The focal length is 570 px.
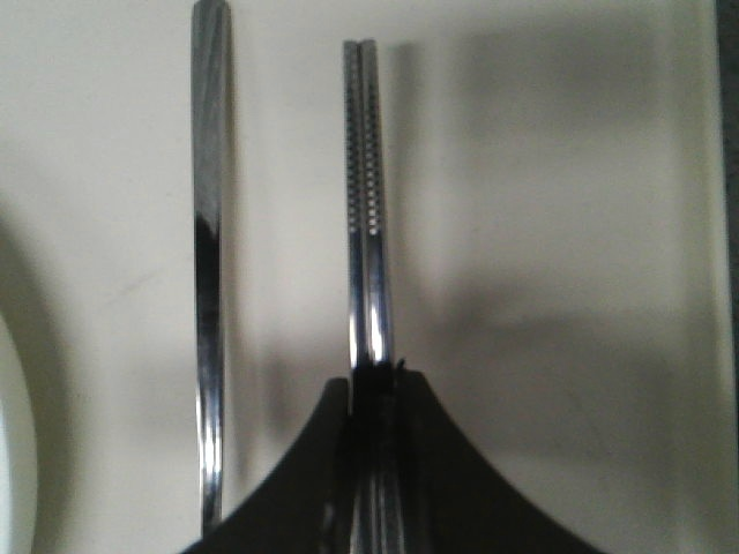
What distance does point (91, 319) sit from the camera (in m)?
0.152

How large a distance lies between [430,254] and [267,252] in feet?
0.137

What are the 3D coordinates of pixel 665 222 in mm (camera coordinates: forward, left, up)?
(131, -68, 10)

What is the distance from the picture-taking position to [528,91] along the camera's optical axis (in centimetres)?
13.7

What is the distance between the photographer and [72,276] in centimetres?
15.3

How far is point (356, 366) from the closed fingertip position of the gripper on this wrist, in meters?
0.012

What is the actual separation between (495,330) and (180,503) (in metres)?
0.092

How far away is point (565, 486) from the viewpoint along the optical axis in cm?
13.5

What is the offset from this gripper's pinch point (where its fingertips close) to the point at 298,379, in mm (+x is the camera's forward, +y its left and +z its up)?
(28, 20, 3)

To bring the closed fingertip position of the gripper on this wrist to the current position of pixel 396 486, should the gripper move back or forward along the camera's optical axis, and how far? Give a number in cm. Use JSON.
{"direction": "back", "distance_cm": 3.0}

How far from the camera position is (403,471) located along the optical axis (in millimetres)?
79

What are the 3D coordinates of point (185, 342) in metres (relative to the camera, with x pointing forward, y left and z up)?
(0.149, 0.047, -0.020)

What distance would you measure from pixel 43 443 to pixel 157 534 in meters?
0.039

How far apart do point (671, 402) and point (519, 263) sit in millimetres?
46

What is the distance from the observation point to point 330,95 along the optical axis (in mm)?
144

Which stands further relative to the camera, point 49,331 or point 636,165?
point 49,331

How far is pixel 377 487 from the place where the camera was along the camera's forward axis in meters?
0.105

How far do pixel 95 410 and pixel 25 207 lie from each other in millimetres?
58

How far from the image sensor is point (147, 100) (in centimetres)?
15.1

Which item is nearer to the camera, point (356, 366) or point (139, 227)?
point (356, 366)

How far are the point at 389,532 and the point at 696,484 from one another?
0.075 metres

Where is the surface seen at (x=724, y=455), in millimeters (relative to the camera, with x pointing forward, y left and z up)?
(130, -82, -44)

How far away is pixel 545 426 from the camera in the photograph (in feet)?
0.446

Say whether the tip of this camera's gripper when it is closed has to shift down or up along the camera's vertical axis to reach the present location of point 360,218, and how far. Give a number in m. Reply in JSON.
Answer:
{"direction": "up", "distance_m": 0.042}
